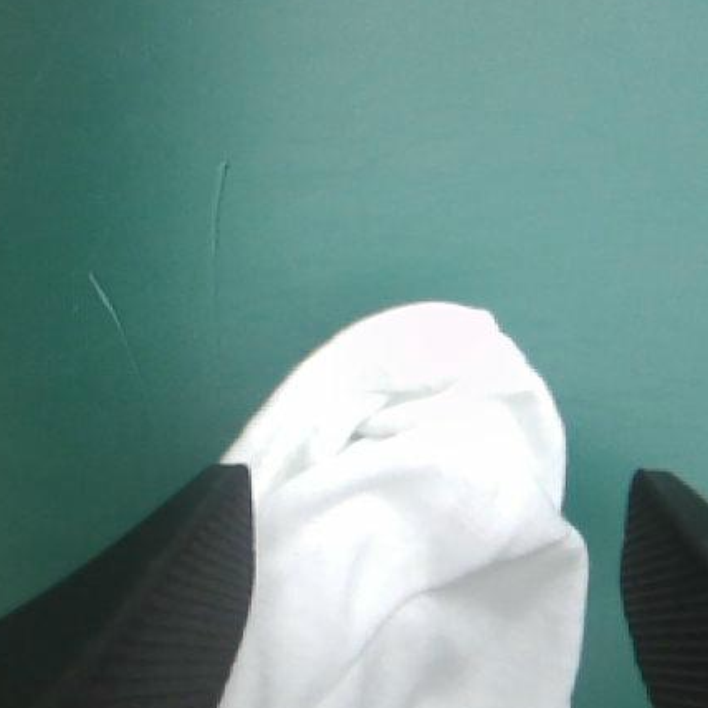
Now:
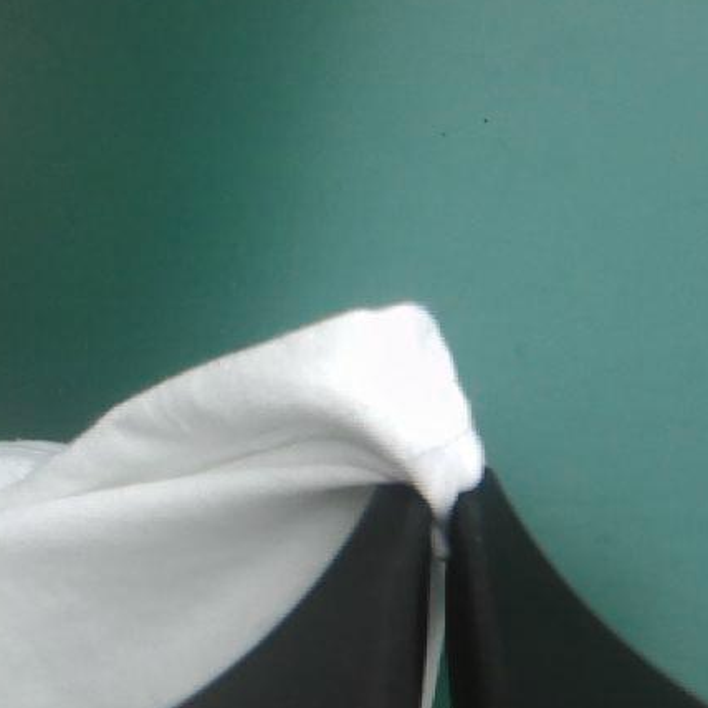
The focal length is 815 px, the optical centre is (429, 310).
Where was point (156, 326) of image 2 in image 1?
out of view
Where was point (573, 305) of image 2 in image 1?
[192, 58]
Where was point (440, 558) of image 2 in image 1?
on the gripper
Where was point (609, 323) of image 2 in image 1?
[237, 74]
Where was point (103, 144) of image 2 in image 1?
out of view
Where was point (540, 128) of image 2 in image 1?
out of view
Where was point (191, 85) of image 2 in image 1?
out of view
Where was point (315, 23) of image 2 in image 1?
out of view
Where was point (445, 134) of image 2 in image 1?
out of view
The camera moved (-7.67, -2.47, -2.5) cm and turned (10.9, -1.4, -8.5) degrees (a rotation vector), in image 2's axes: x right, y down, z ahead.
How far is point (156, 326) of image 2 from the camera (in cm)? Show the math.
Match in image 1: out of view, so can't triangulate
Estimated depth: about 20.6 cm
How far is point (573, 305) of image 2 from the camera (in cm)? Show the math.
Match in image 1: (192, 58)
Lens distortion: small
Without the rotation = (192, 58) rotated by (-10.9, 1.4, 8.5) degrees = (250, 192)
Shift in x = 250 - 573 = -323 px
Pixels from centre = 250 - 429 = -179 px
Depth = (focal length * move right - pixels from centre * move ahead) / shift = (815 * (-7.67) - (-179) * (-2.5)) / (-323) = (-6251.05 - 447.5) / (-323) = -6698.55 / (-323) = 20.7 cm
